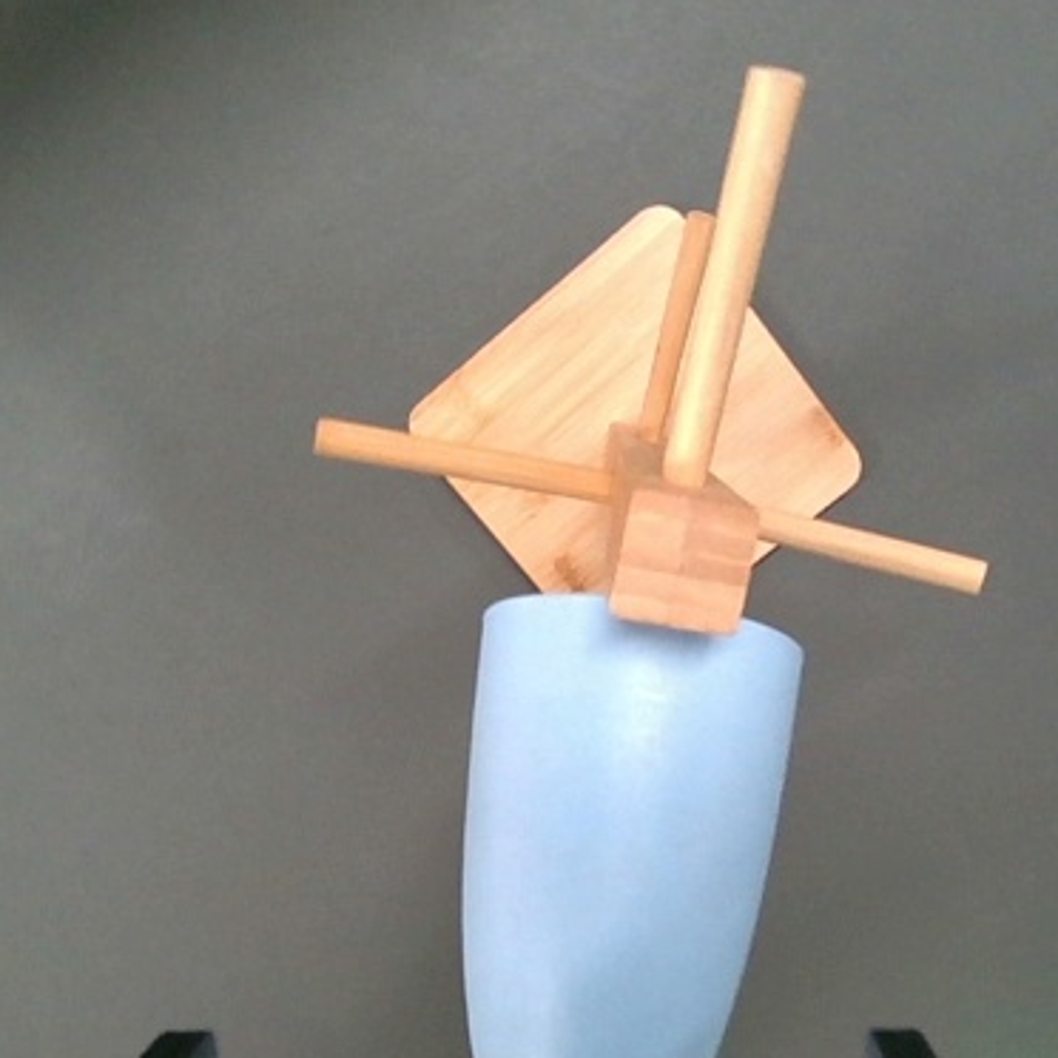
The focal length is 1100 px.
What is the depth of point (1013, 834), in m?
0.590
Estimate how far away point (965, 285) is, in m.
0.519
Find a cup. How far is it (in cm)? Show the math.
Location: (627, 740)
Edges: (466, 833), (765, 870)
Span in pixels = √((765 − 466)² + (870 − 833)²) = 301 px
Real span ≈ 6.9 cm
Distance from the camera = focal length × real span / span in pixels = 1100 × 6.9 / 301 = 25.2 cm
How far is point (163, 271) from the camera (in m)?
0.515
